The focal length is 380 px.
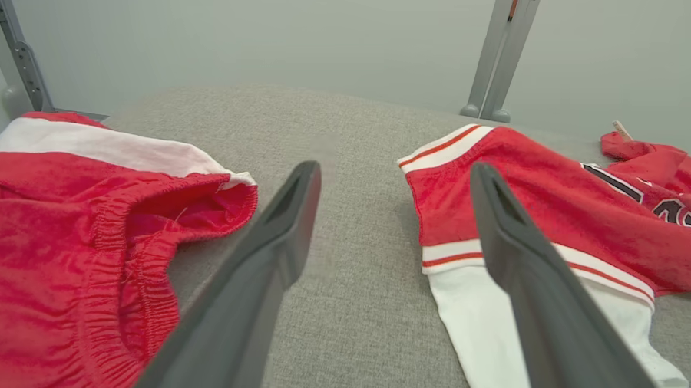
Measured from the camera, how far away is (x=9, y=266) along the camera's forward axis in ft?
0.64

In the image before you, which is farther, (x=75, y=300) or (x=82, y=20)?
(x=82, y=20)

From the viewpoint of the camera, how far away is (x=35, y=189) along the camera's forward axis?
22.7cm

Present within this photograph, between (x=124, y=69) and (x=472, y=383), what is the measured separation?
36.74 inches

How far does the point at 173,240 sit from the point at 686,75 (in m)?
0.89

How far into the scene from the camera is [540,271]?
6.9 cm

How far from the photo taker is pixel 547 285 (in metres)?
0.07

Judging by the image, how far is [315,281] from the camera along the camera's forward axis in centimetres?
24.8

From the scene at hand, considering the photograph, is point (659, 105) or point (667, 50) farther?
point (659, 105)

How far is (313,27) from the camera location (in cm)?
71.6

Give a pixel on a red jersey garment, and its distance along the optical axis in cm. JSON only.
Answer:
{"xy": [583, 219], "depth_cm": 23.4}

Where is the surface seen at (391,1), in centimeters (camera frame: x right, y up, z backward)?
(8.4, 35.8, -65.7)

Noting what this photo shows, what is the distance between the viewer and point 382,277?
0.25m

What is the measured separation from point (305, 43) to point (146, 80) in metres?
0.39

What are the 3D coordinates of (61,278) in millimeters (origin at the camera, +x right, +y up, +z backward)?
(-143, -42, -204)

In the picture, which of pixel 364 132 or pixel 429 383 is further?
pixel 364 132

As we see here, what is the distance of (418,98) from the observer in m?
0.77

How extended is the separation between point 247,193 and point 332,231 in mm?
66
